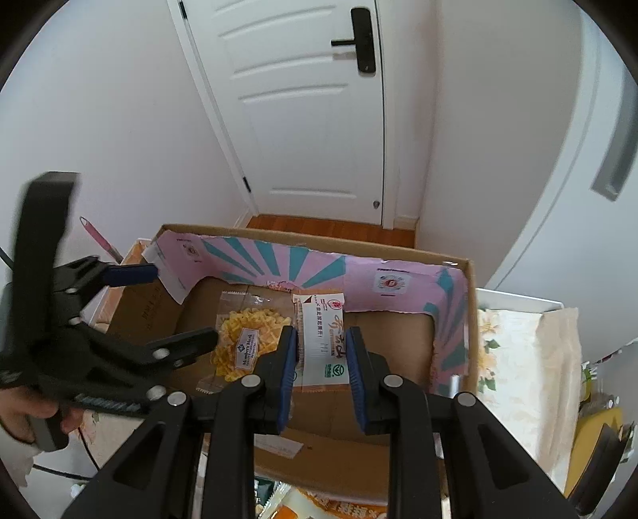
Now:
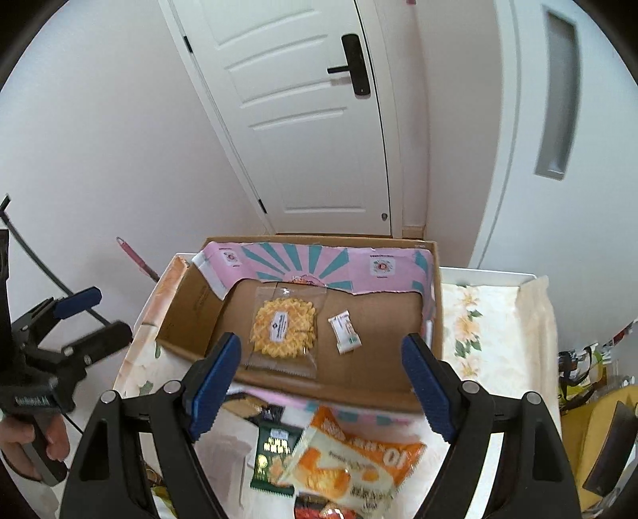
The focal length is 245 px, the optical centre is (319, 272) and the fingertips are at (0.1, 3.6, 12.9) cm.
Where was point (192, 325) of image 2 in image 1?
[143, 336]
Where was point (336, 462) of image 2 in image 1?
out of view
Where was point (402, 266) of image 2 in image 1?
[417, 285]
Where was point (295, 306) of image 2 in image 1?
[268, 322]
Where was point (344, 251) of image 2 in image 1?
[341, 259]
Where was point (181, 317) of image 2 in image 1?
[128, 327]
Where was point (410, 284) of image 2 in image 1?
[422, 305]
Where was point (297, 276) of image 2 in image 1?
[274, 282]
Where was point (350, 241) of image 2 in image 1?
[349, 247]
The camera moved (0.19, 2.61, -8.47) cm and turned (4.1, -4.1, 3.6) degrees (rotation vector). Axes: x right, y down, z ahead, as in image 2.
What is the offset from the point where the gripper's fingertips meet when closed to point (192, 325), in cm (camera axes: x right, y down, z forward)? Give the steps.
Same point in image 1: (143, 336)
Lens distortion: too large to triangulate
Depth by eye ≈ 30.6 cm
Right of the camera ≈ -17.9 cm
Down from the camera ≈ 7.5 cm
Offset = (right, down, depth) − fingertips = (-17.9, 7.5, 30.6) − (0.1, 3.6, 12.9) = (-18.0, 3.9, 17.7) cm
Between the fingers? no
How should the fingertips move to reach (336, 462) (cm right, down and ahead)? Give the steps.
Same point in image 1: out of view, so can't triangulate
Depth by eye ≈ 17.9 cm
Right of the camera ≈ 1.6 cm
Down from the camera ≈ 17.8 cm
Offset = (right, down, depth) − fingertips = (1.6, 17.8, 17.9) − (0.1, 3.6, 12.9) = (1.5, 14.2, 5.0) cm
Between the fingers? no
